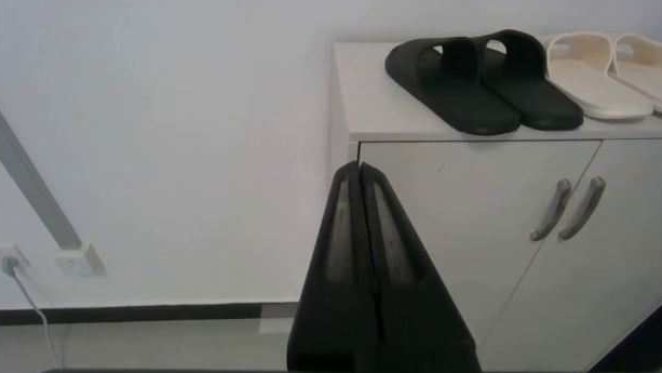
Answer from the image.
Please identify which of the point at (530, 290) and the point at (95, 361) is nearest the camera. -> Closer: the point at (530, 290)
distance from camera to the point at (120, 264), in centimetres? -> Roughly 71.9 centimetres from the viewpoint.
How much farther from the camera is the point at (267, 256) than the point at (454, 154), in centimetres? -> 43.3 centimetres behind.
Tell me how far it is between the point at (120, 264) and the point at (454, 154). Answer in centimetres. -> Roughly 71.0 centimetres.
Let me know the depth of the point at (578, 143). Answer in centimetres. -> Depth: 30.9 centimetres.
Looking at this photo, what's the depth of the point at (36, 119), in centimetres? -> Somewhere near 51.6 centimetres.
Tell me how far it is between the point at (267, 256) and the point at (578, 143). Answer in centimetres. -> About 58.3 centimetres, straight-line.
